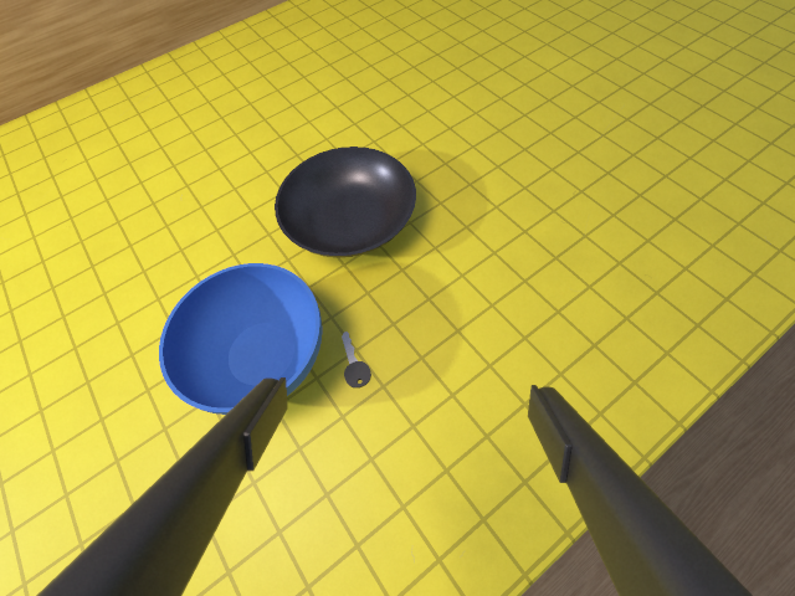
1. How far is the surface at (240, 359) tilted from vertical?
90°.
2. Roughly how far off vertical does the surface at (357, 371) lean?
90°.
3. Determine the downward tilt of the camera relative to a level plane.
61°.
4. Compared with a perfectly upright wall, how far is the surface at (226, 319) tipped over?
48°.
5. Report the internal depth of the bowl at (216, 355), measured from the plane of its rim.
1.7 inches.
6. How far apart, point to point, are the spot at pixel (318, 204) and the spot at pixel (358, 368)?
6.9 inches.
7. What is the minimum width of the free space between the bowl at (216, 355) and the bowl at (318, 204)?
1.3 inches.
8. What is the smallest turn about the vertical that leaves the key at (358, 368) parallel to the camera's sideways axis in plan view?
81°.
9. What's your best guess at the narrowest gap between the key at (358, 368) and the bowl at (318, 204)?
2.5 inches.
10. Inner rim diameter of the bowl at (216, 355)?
4.3 inches.
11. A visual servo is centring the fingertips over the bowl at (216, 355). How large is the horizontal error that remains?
5.8 inches.
